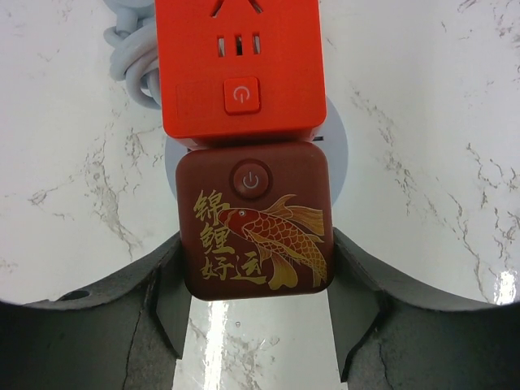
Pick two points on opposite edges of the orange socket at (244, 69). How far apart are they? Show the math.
Real size ≈ 5.3 cm
Edges: (161, 75), (322, 64)
Apparent size = √((322 − 161)² + (75 − 64)²) = 161 px
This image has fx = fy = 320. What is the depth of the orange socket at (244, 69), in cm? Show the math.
Depth = focal length × real size ÷ apparent size = 320 × 5.3 ÷ 161 = 10.5 cm
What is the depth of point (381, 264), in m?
0.10
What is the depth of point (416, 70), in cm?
19.8
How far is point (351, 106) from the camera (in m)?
0.20
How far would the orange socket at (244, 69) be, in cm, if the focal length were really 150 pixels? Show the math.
Depth = focal length × real size ÷ apparent size = 150 × 5.3 ÷ 161 = 4.9 cm
